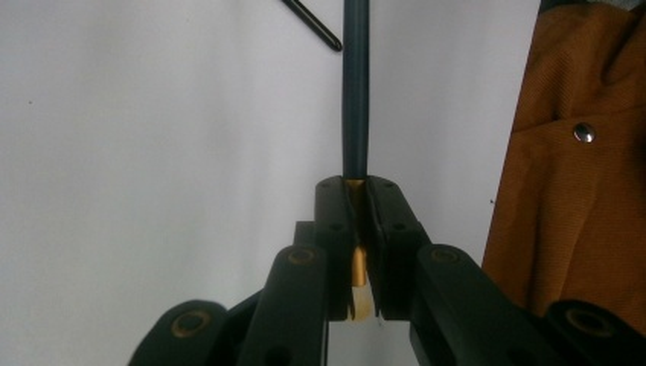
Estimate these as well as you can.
Distance, the spot at [547, 38] to the spot at [623, 61] (inches)? A rough figure will do. Just the number. Answer: 2
Work out which of the spot at [623, 61] and the spot at [153, 60] is closer to the camera. Answer: spot at [153, 60]
Based on this photo, what's the distance between the spot at [197, 170] and the spot at [153, 60] (inches)? A rough figure will do. Just the number. Answer: 2
Tell me the distance between the camera and the spot at [35, 197]. (in inches) A rough figure will do. Just the number. Answer: 6
depth from camera for the spot at [547, 38]
(in inches) A rough figure will do. Just the number. Answer: 10
When you look at this photo, can you tell me which of the two, the spot at [358, 44] or the spot at [194, 252], is positioned farther away from the camera that took it? Answer: spot at [194, 252]
Tell me how far it is between the spot at [194, 252] and the spot at [35, 197]. (in inches) A rough figure will do. Just the number. Answer: 3
